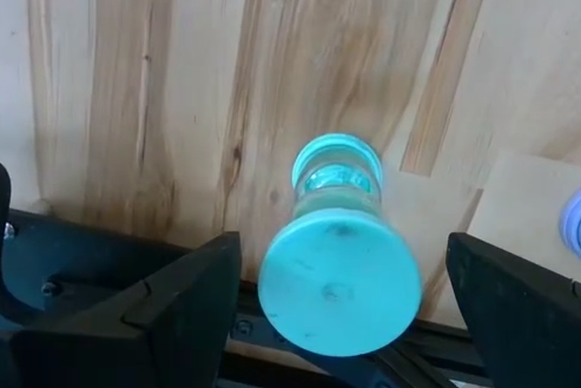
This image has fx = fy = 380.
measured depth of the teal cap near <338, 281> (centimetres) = 9.9
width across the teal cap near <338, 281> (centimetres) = 4.2
